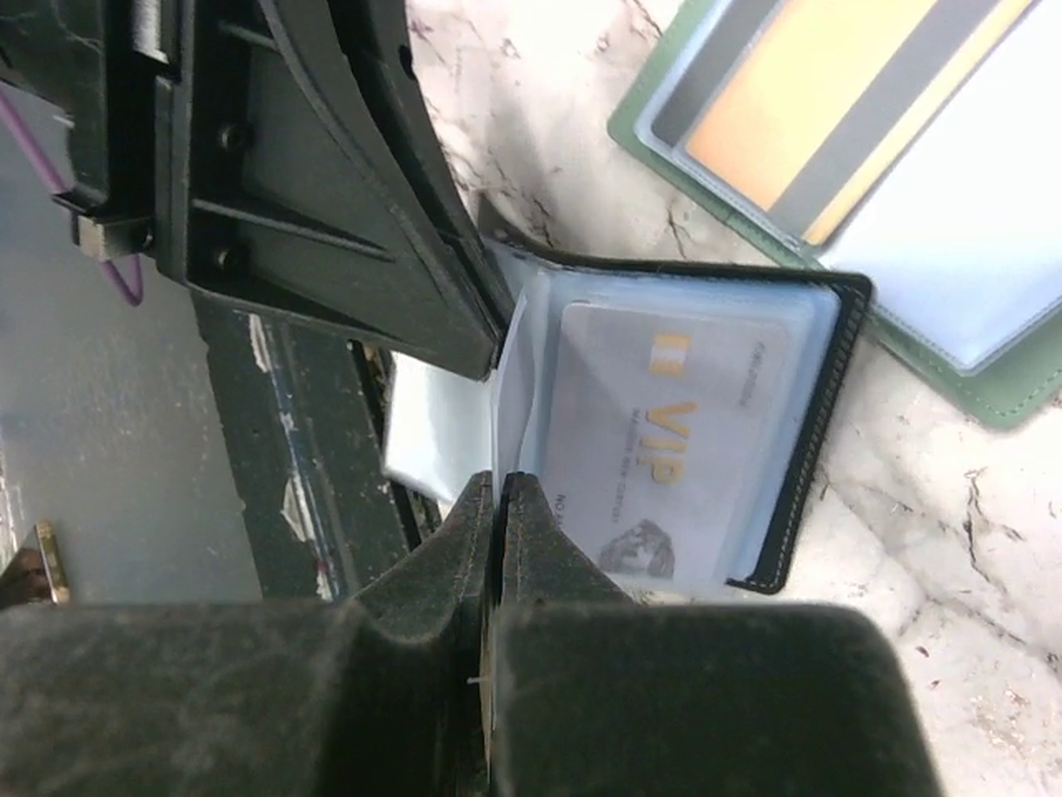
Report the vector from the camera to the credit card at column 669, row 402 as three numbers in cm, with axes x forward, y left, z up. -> [16.1, -3.3, 0.0]
